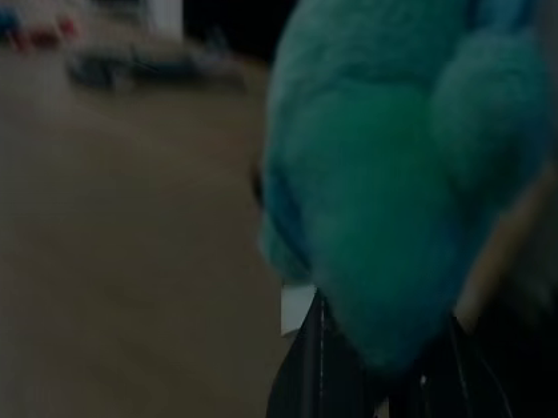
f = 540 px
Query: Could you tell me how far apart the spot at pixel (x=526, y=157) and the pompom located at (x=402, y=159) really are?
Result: 0.016 m.
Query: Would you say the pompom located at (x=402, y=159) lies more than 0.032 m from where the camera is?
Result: Yes.
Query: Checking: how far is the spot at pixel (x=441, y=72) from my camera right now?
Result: 0.077 m.
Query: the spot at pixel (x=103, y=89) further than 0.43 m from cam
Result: Yes.
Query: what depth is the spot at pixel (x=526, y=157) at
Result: 0.064 m.
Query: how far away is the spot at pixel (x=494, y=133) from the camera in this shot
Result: 0.063 m.
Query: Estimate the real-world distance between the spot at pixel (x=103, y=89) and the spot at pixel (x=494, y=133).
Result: 0.556 m.
